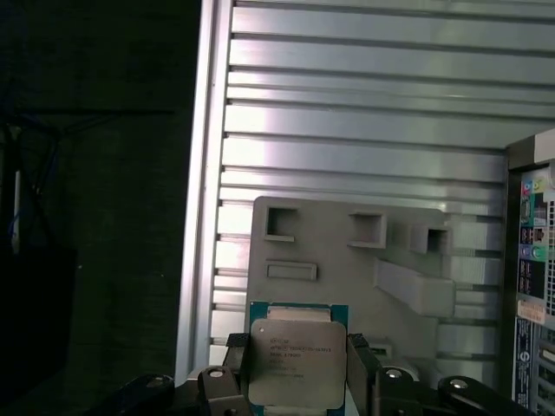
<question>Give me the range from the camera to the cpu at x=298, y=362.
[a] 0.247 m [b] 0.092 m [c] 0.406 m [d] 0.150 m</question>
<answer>d</answer>
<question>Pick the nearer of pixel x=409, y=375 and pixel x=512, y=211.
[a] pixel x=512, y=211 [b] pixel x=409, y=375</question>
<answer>b</answer>
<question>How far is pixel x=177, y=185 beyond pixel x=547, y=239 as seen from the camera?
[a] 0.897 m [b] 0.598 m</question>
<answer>a</answer>
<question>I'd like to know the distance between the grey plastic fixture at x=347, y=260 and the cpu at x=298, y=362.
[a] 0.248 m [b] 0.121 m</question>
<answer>a</answer>
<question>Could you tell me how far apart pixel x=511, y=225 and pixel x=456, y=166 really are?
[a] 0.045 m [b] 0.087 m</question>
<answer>b</answer>
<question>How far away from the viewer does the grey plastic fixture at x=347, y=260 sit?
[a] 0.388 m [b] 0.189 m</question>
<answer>a</answer>
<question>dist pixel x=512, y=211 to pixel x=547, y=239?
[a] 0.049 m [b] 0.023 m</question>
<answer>a</answer>
